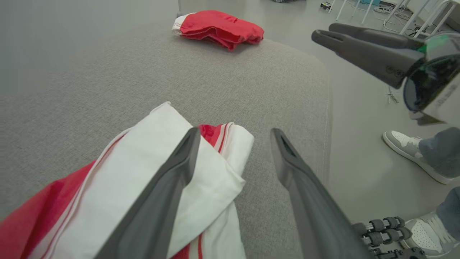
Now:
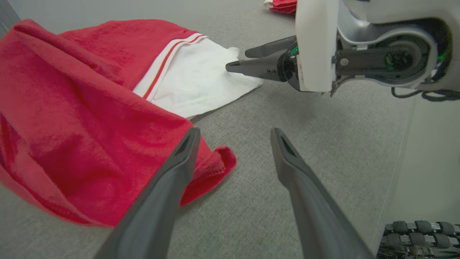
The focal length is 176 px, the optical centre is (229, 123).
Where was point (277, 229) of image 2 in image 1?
out of view
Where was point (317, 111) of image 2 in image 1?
hidden
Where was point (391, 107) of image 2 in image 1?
[308, 139]
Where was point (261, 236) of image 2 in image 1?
out of view
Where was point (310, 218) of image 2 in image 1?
on the gripper
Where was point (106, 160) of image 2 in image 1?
out of view
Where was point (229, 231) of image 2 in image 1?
out of view
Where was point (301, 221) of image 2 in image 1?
on the gripper
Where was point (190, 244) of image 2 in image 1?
out of view
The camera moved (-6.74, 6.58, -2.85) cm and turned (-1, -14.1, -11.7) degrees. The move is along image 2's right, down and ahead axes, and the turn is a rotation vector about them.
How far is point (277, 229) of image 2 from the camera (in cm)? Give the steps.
Match in image 1: out of view, so can't triangulate
Depth by eye ≈ 12.8 cm
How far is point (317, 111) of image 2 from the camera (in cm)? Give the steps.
Match in image 1: hidden, so can't triangulate
Depth by eye ≈ 20.3 cm
